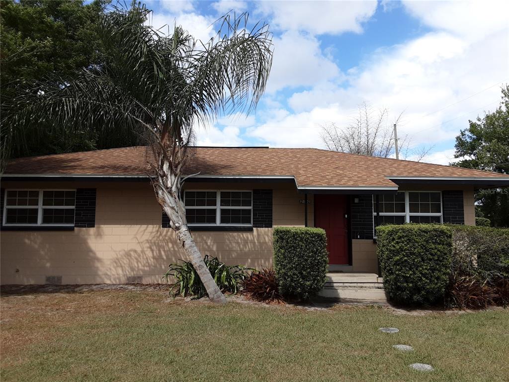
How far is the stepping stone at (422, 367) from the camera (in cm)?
487.4
